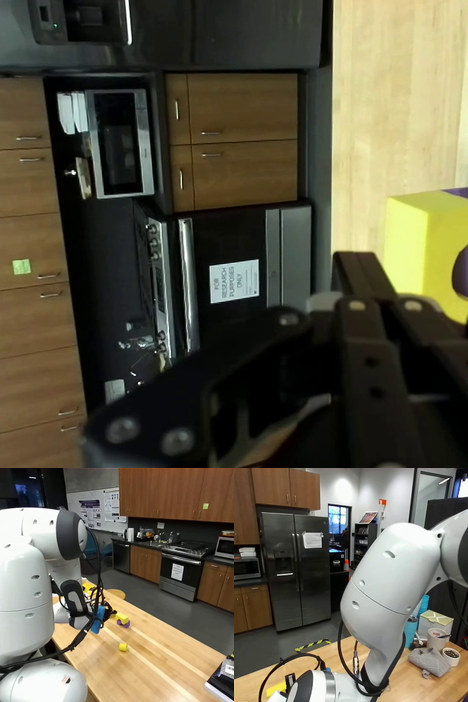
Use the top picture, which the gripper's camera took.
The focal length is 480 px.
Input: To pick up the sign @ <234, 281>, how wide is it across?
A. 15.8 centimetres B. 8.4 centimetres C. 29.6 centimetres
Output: C. 29.6 centimetres
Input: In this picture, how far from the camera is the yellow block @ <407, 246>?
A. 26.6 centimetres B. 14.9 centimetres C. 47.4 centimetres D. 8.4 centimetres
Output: A. 26.6 centimetres
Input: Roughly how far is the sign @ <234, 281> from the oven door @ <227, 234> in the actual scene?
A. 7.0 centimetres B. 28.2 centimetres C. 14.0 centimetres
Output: B. 28.2 centimetres
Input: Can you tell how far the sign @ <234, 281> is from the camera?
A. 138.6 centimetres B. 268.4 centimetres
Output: B. 268.4 centimetres
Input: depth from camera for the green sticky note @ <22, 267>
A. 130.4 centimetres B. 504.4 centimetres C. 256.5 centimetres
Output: C. 256.5 centimetres
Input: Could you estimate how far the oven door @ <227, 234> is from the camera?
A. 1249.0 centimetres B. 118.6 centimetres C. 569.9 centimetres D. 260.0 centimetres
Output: D. 260.0 centimetres
